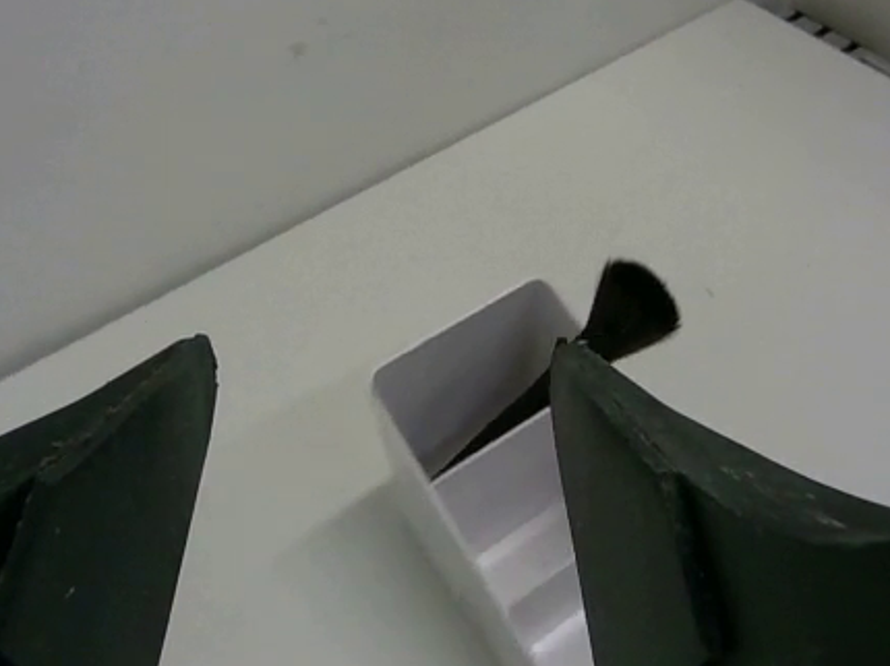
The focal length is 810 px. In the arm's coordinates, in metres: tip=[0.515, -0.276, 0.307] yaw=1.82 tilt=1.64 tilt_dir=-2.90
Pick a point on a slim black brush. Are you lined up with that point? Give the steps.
Slim black brush: at (632, 315)
Where the gripper would land, going straight down: below the image
Gap right in the image ≈ 0.080 m
Gap up in the image ≈ 0.119 m
Image right, in the arm's axes = (cos(yaw), sin(yaw)) = (cos(1.82), sin(1.82)) = (-0.247, 0.969)
Image up, in the arm's axes = (-sin(yaw), cos(yaw)) = (-0.969, -0.247)
Move = gap right × image right + gap up × image up = 0.080 × (-0.247, 0.969) + 0.119 × (-0.969, -0.247) = (-0.135, 0.048) m
Target = tip + move = (0.515, -0.276) + (-0.135, 0.048) = (0.380, -0.228) m
Length of the move = √((-0.135)² + 0.048²) = 0.143 m
Lined up (within 0.02 m)? 0.143 ≥ 0.02, so no
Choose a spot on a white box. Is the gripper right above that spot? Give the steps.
White box: at (489, 522)
Where the gripper would land, going straight down: below the image
Gap right in the image ≈ 0.017 m
Gap up in the image ≈ 0.083 m
Image right, in the arm's axes = (cos(yaw), sin(yaw)) = (cos(1.82), sin(1.82)) = (-0.247, 0.969)
Image up, in the arm's axes = (-sin(yaw), cos(yaw)) = (-0.969, -0.247)
Move = gap right × image right + gap up × image up = 0.017 × (-0.247, 0.969) + 0.083 × (-0.969, -0.247) = (-0.085, -0.004) m
Target = tip + move = (0.515, -0.276) + (-0.085, -0.004) = (0.430, -0.280) m
Length of the move = √((-0.085)² + (-0.004)²) = 0.085 m
Lined up (within 0.02 m)? 0.085 ≥ 0.02, so no
